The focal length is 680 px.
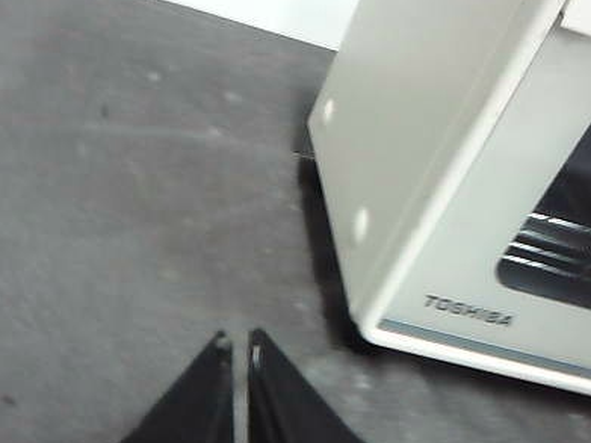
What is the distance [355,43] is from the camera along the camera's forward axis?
15.62 inches

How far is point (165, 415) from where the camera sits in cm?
9.0

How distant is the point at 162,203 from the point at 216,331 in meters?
0.098

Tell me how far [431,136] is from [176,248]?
5.68 inches

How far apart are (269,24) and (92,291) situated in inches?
18.49

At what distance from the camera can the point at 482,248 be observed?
28.1 centimetres

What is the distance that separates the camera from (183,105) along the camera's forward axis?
0.489 metres

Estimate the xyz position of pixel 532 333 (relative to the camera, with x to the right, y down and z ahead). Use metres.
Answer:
(0.102, 0.048, 0.311)

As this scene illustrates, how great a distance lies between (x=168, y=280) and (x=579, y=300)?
181mm

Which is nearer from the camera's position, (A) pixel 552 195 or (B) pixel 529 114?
(B) pixel 529 114

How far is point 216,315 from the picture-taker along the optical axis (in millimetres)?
319

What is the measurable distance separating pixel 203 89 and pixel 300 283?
0.222 meters

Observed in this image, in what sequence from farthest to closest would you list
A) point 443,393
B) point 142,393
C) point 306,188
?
point 306,188 > point 443,393 > point 142,393

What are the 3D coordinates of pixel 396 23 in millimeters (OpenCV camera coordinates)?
(50, -98, 340)

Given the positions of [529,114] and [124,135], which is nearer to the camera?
[529,114]

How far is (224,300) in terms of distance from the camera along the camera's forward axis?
1.083ft

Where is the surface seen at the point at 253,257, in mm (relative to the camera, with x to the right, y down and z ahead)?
(-23, 19, 366)

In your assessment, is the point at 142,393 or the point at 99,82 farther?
the point at 99,82

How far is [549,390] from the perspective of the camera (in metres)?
0.367

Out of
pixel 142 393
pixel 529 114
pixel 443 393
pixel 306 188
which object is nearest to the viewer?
pixel 529 114

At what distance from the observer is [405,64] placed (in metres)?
0.318

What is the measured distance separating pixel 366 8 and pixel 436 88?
0.431 feet

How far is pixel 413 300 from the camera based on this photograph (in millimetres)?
294
